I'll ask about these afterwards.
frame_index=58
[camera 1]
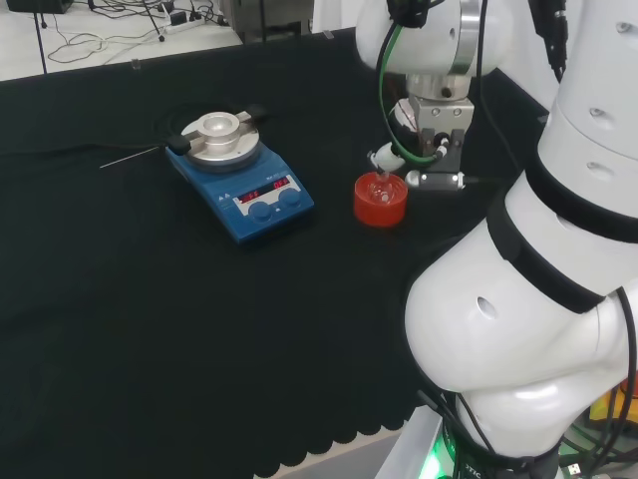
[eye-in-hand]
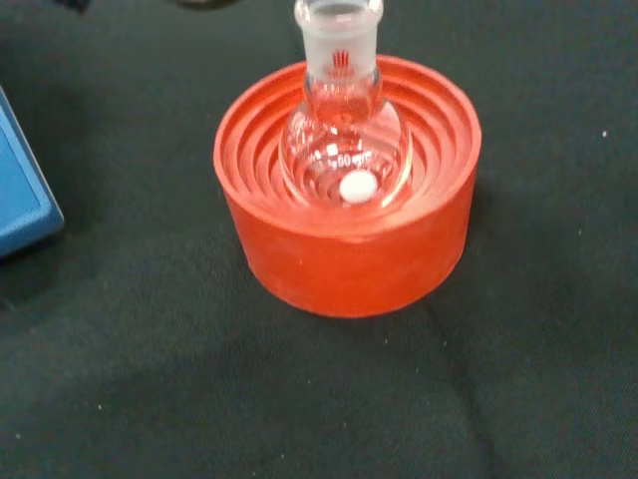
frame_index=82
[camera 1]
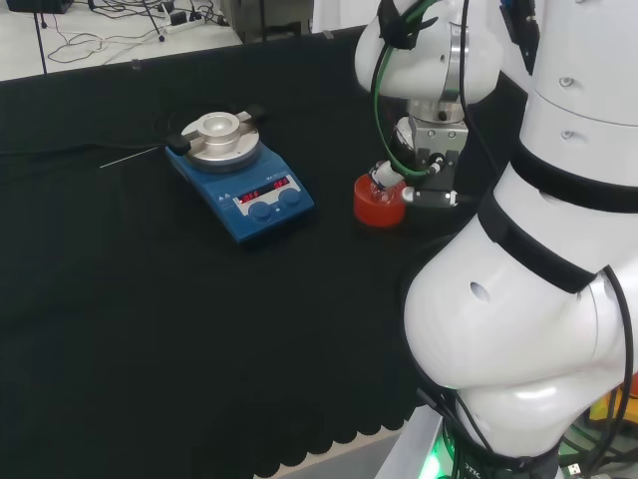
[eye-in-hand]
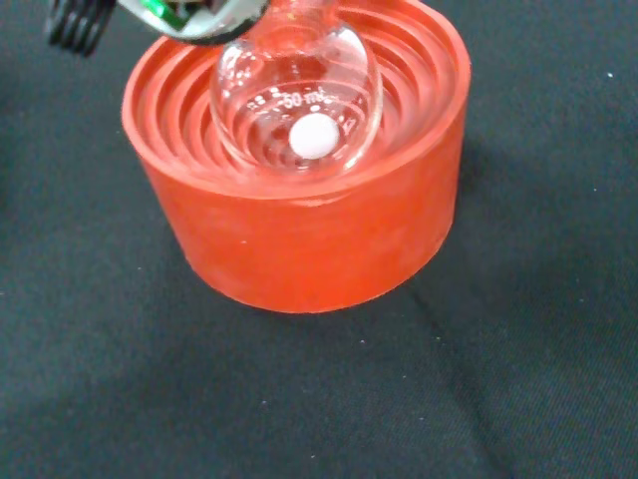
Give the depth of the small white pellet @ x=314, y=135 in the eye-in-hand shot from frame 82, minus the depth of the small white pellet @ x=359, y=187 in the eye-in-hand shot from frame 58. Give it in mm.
-49 mm
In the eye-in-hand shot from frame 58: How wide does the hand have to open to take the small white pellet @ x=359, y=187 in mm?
12 mm
